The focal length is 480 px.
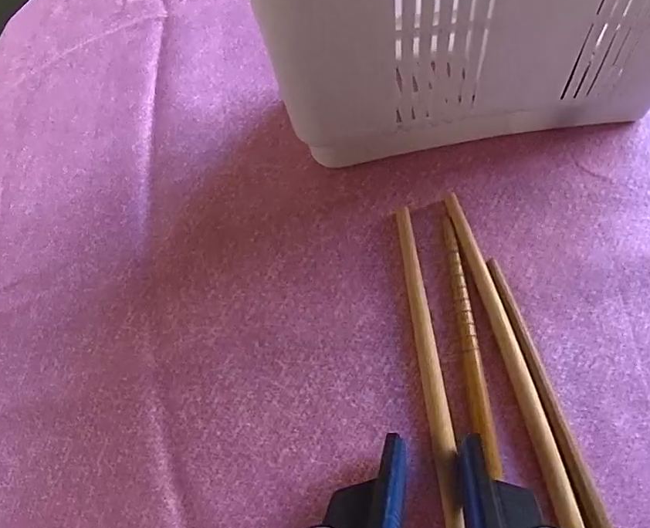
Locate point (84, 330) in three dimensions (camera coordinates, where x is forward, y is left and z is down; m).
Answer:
(0.156, 0.089, 0.020)

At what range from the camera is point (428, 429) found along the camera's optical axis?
12.4 centimetres

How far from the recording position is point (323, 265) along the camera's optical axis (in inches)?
5.84

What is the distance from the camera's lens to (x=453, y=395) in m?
0.127

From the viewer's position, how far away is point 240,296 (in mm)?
150

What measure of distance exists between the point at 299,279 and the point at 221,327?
2.9 cm

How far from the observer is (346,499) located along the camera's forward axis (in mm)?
89

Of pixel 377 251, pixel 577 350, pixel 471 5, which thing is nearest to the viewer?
pixel 471 5

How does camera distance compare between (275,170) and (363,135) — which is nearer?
(363,135)

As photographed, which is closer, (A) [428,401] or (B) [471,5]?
(B) [471,5]

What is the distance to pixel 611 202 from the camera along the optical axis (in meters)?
0.140

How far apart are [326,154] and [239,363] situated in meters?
0.070

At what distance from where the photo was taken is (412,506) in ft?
0.384

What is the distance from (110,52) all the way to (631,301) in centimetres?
26.2

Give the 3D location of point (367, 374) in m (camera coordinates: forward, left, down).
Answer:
(0.133, -0.012, 0.032)

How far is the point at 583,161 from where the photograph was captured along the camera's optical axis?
0.148 metres

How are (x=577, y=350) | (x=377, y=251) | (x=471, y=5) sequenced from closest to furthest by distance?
(x=471, y=5) → (x=577, y=350) → (x=377, y=251)

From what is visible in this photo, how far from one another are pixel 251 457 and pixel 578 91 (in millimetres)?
151

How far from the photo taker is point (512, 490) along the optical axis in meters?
0.083

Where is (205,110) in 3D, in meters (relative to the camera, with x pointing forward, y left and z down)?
(0.182, 0.050, -0.062)

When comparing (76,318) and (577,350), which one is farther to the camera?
(76,318)

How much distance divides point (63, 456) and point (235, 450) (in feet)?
0.228

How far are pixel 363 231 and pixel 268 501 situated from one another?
8.7 cm
